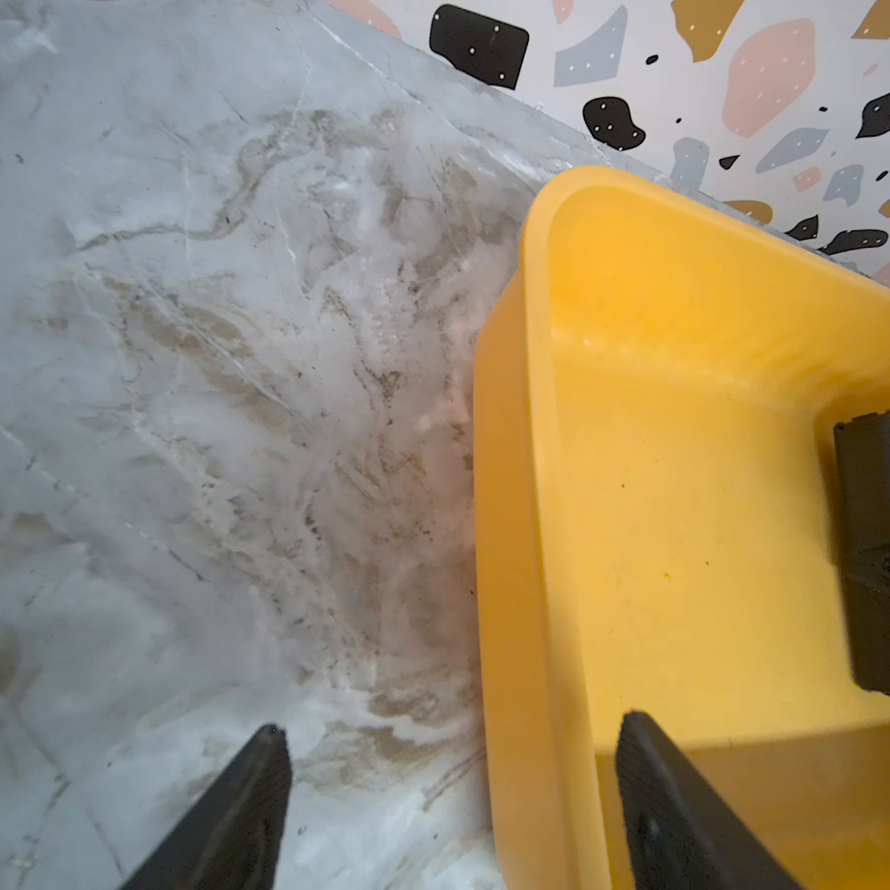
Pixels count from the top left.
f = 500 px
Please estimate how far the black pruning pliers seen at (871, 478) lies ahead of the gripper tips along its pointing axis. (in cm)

approx. 16.2 cm

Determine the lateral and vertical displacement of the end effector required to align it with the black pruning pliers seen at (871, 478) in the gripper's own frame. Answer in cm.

right: 21.8 cm, down: 3.4 cm

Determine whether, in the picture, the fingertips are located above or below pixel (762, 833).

above

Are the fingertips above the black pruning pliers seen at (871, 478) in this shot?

no

